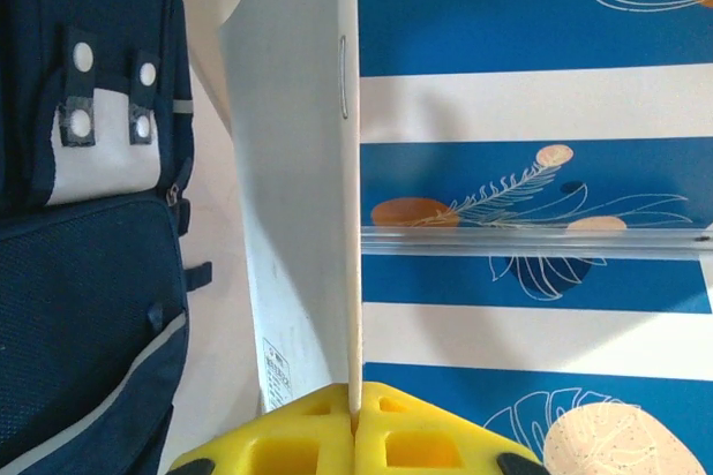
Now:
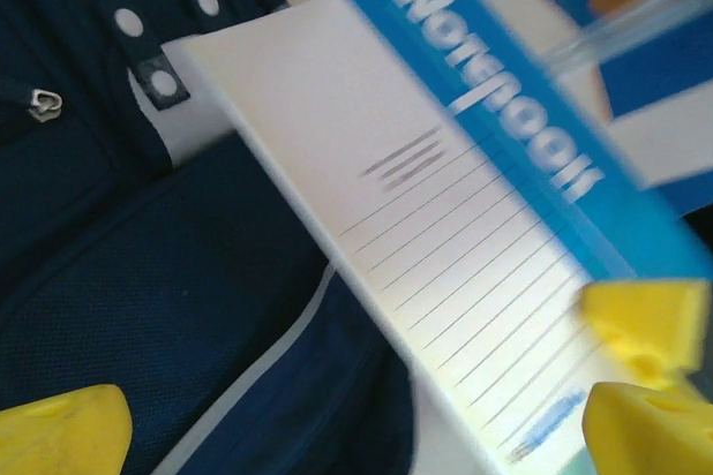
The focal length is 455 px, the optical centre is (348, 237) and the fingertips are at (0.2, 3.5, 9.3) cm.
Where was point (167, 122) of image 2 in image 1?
[65, 161]
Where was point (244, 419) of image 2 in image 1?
out of view
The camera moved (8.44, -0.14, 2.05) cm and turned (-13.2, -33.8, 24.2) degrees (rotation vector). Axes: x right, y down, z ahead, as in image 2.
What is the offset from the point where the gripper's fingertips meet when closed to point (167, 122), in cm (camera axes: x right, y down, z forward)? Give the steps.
Same point in image 1: (65, 161)
Lens distortion: small
Without the rotation = (65, 161) rotated by (13.2, 33.8, -24.2) degrees = (327, 127)
Disparity in x = 327 - 167 = 160 px
Pixels from centre = 327 - 348 = -21 px
Depth = (focal length * move right - pixels from centre * move ahead) / disparity = (455 * 8.44 - (-21) * 2.05) / 160 = (3840.2 - (-43.05)) / 160 = 3883.25 / 160 = 24.3 cm
Right of the camera = (x - centre x) * depth / focal length = (167 - 348) * 24.3 / 455 = -9.7 cm
Down from the camera = (y - centre y) * depth / focal length = (122 - 237) * 24.3 / 455 = -6.1 cm
From the fingertips = (right, down, depth) - fingertips = (-9.7, -6.1, 24.3) - (0.2, 3.5, 9.3) = (-9.9, -9.6, 15.0) cm
Would the fingertips close on that exact spot? no
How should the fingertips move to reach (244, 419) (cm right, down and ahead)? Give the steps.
Same point in image 1: out of view, so can't triangulate
Depth by eye: about 23.4 cm
Right of the camera = (x - centre x) * depth / focal length = (244 - 348) * 23.4 / 455 = -5.3 cm
Down from the camera = (y - centre y) * depth / focal length = (419 - 237) * 23.4 / 455 = 9.4 cm
From the fingertips = (right, down, depth) - fingertips = (-5.3, 9.4, 23.4) - (0.2, 3.5, 9.3) = (-5.5, 5.9, 14.1) cm
Would the fingertips close on that exact spot? no
